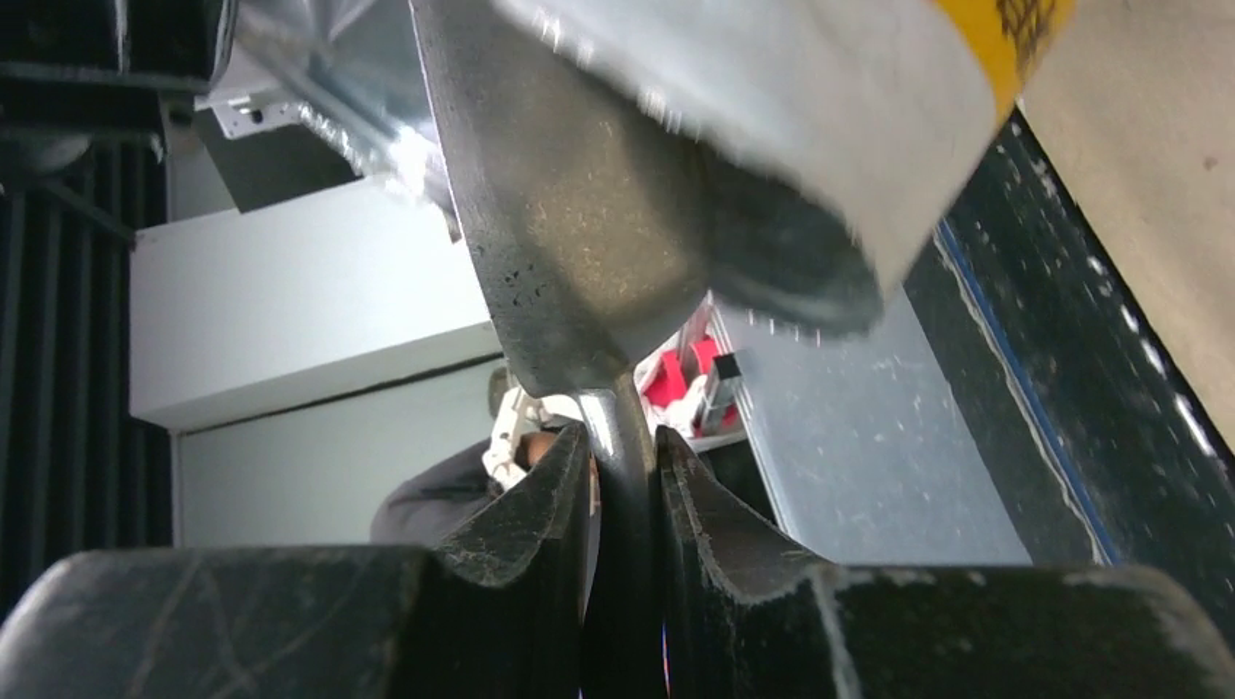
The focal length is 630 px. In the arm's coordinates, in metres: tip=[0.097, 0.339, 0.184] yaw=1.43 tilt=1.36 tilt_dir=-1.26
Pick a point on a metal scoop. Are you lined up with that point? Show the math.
Metal scoop: pixel (577, 182)
Going straight down, the gripper lands: right of the image
Gap right in the image ≈ -0.033 m
Gap up in the image ≈ 0.068 m
Image right, in the arm's axes = (cos(yaw), sin(yaw)) = (cos(1.43), sin(1.43)) = (0.140, 0.990)
Image up, in the arm's axes = (-sin(yaw), cos(yaw)) = (-0.990, 0.140)
Move = gap right · image right + gap up · image up = -0.033 · (0.140, 0.990) + 0.068 · (-0.990, 0.140) = (-0.072, -0.023) m
Goal = tip + move = (0.097, 0.339) + (-0.072, -0.023) = (0.025, 0.316) m
Distance to move = √((-0.072)² + (-0.023)²) = 0.076 m
Lined up (within 0.02 m)? 0.076 ≥ 0.02, so no
